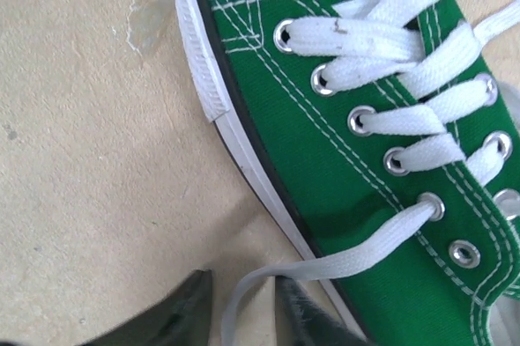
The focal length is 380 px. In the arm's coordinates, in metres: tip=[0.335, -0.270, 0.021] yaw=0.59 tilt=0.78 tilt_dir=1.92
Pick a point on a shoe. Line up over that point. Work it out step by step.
Shoe: pixel (364, 114)
Spot straight below the gripper: (238, 274)
Gap right in the image ≈ 0.030 m
Gap up in the image ≈ 0.058 m
Image right, in the arm's axes = (cos(yaw), sin(yaw)) = (cos(0.59), sin(0.59)) = (0.831, 0.556)
Image up, in the arm's axes = (-sin(yaw), cos(yaw)) = (-0.556, 0.831)
Move = gap right · image right + gap up · image up = 0.030 · (0.831, 0.556) + 0.058 · (-0.556, 0.831) = (-0.007, 0.065) m
Goal = tip + move = (0.335, -0.270) + (-0.007, 0.065) = (0.328, -0.205) m
Length of the move = √((-0.007)² + 0.065²) = 0.065 m
Lined up to begin with (within 0.02 m)? 0.065 ≥ 0.02, so no
